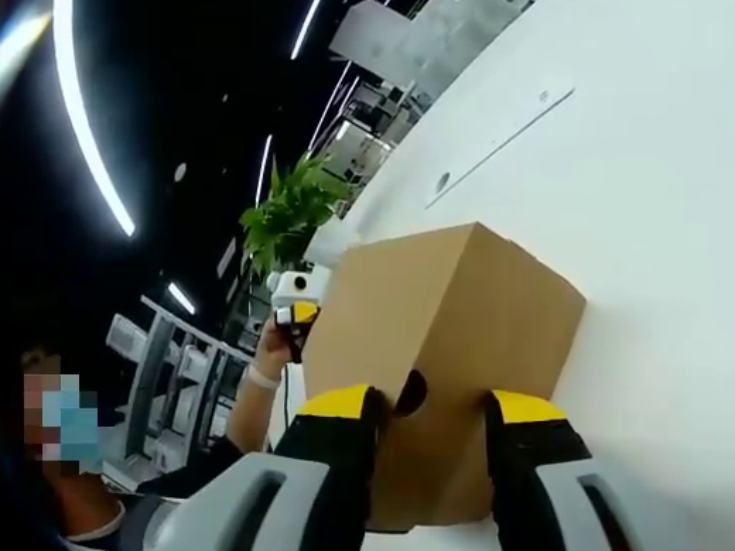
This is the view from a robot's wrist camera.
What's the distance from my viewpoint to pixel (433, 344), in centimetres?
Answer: Roughly 10.6 centimetres.
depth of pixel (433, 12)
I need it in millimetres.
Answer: Roughly 659 millimetres.
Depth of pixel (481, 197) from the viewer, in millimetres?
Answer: Roughly 306 millimetres from the viewpoint.
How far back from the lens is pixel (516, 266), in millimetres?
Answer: Pixel (516, 266) sits about 115 millimetres away.
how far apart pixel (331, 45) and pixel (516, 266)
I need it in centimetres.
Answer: I'd say 565.2 centimetres.
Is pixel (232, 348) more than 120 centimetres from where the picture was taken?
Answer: Yes
